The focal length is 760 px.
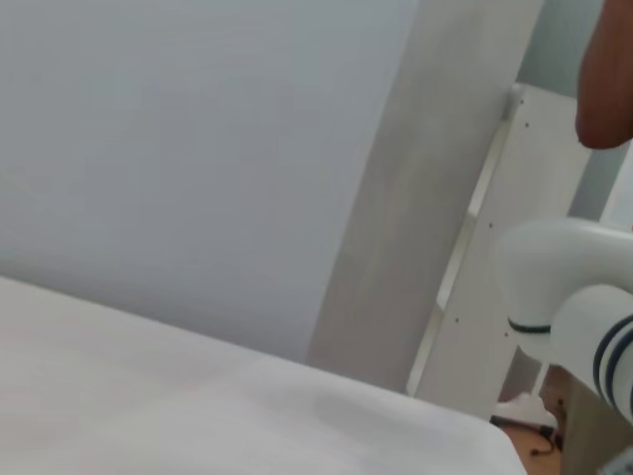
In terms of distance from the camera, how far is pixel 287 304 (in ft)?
2.559

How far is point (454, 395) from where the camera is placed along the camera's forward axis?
5.834ft

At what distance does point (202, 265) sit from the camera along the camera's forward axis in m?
0.766

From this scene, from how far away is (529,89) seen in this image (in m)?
1.617

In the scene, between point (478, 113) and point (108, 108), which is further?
point (478, 113)

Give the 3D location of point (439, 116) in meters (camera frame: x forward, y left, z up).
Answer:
(1.623, -0.262, 0.258)

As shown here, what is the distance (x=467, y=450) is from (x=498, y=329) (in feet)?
3.615

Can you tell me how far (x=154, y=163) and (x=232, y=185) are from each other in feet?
0.256

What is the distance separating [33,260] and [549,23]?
1.887m

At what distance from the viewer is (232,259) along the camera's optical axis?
2.515 ft

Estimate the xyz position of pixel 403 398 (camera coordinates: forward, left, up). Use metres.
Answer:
(0.763, -0.086, -0.160)

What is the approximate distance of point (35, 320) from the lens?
67.1cm

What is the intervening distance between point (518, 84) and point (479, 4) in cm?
20.0

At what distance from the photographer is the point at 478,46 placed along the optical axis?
160.5cm

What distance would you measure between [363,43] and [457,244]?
104.5 cm

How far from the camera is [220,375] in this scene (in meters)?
0.676

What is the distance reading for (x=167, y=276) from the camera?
76.7cm

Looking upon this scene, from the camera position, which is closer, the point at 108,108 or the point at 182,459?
the point at 182,459

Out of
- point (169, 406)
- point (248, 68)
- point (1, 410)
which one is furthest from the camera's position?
point (248, 68)

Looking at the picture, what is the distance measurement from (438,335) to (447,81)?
568 mm

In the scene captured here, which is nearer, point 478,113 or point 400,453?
point 400,453

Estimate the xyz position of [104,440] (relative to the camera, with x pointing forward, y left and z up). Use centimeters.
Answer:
(52.2, 14.4, -13.8)

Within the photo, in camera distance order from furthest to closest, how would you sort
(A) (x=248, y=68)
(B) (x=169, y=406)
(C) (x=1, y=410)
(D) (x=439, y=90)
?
(D) (x=439, y=90), (A) (x=248, y=68), (B) (x=169, y=406), (C) (x=1, y=410)
